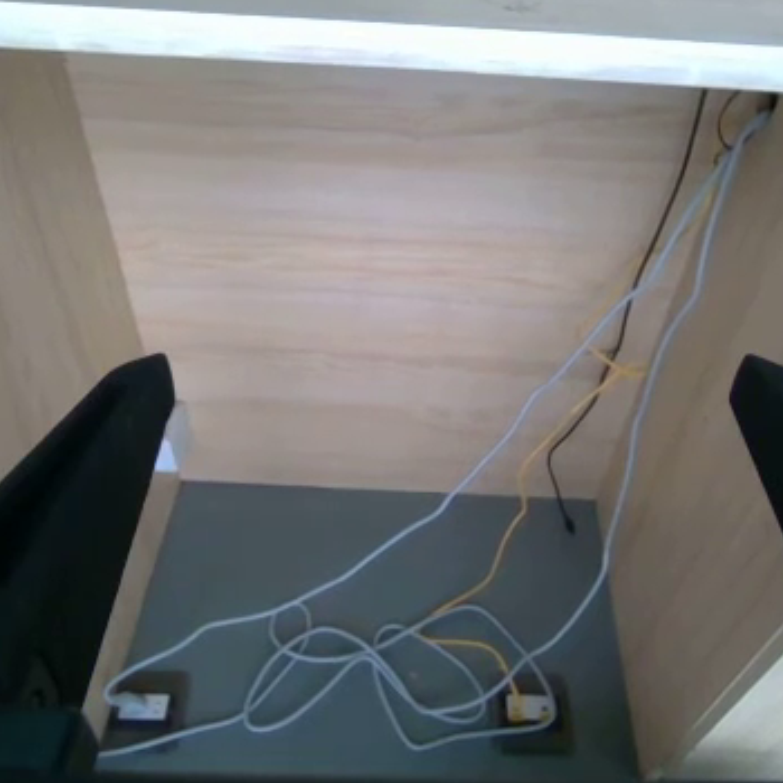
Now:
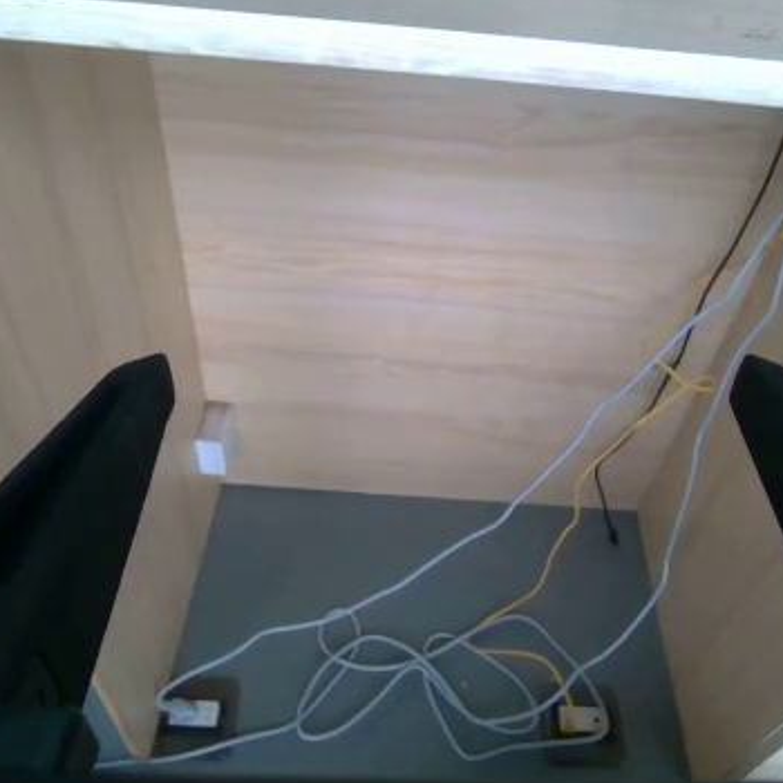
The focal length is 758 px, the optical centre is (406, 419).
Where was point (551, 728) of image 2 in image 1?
[499, 716]
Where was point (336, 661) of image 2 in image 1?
[286, 653]
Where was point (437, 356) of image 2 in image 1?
[378, 348]
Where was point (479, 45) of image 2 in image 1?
[227, 25]
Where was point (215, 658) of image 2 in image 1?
[161, 652]
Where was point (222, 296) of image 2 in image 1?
[160, 293]
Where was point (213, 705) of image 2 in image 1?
[163, 699]
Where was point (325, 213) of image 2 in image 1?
[251, 208]
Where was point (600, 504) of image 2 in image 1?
[553, 493]
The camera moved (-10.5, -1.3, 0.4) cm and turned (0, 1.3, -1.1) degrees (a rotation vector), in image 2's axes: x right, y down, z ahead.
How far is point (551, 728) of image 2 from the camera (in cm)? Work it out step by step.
Match in image 1: (499, 716)
Lens distortion: small
With the camera's turn undone = (499, 716) rotated by (0, -1.3, 1.1) degrees = (476, 717)
Disparity in x = 476 - 551 = -75 px
Pixels from centre = 476 - 406 = 70 px
Depth = (focal length × move right - pixels from centre × move ahead) / disparity = (758 × (-10.5) - 70 × 0.4) / (-75) = (-7959 - 28) / (-75) = -7987 / (-75) = 106.5 cm
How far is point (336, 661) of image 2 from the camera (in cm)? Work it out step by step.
Match in image 1: (286, 653)
Lens distortion: small
With the camera's turn undone = (286, 653) rotated by (0, -1.3, 1.1) degrees = (264, 651)
Disparity in x = 264 - 336 = -72 px
Pixels from centre = 264 - 406 = -142 px
Depth = (focal length × move right - pixels from centre × move ahead) / disparity = (758 × (-10.5) - (-142) × 0.4) / (-72) = (-7959 - (-56.8)) / (-72) = -7902.2 / (-72) = 109.8 cm
